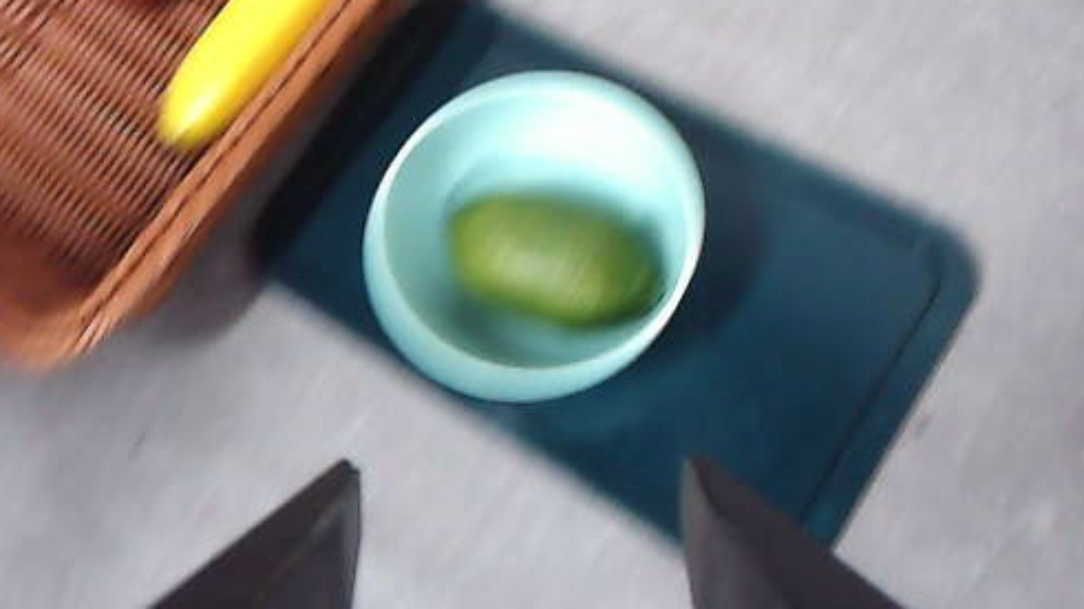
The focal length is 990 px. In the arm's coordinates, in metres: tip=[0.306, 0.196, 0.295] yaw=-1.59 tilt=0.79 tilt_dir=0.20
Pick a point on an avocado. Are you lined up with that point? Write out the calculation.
Avocado: pixel (553, 257)
Where the gripper would land if it went straight down: (667, 607)
Gap right in the image ≈ -0.029 m
Gap up in the image ≈ 0.113 m
Image right, in the arm's axes = (cos(yaw), sin(yaw)) = (cos(-1.59), sin(-1.59)) = (-0.019, -1.000)
Image up, in the arm's axes = (-sin(yaw), cos(yaw)) = (1.000, -0.019)
Move = gap right × image right + gap up × image up = -0.029 × (-0.019, -1.000) + 0.113 × (1.000, -0.019) = (0.114, 0.027) m
Target = tip + move = (0.306, 0.196) + (0.114, 0.027) = (0.420, 0.223) m
Length of the move = √(0.114² + 0.027²) = 0.117 m
Lined up (within 0.02 m)? 0.117 ≥ 0.02, so no
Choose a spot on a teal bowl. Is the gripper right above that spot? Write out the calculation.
Teal bowl: pixel (530, 115)
Where the gripper would land if it went straight down: (667, 607)
Gap right in the image ≈ -0.037 m
Gap up in the image ≈ 0.172 m
Image right, in the arm's axes = (cos(yaw), sin(yaw)) = (cos(-1.59), sin(-1.59)) = (-0.019, -1.000)
Image up, in the arm's axes = (-sin(yaw), cos(yaw)) = (1.000, -0.019)
Move = gap right × image right + gap up × image up = -0.037 × (-0.019, -1.000) + 0.172 × (1.000, -0.019) = (0.173, 0.034) m
Target = tip + move = (0.306, 0.196) + (0.173, 0.034) = (0.479, 0.230) m
Length of the move = √(0.173² + 0.034²) = 0.176 m
Lined up (within 0.02 m)? 0.176 ≥ 0.02, so no
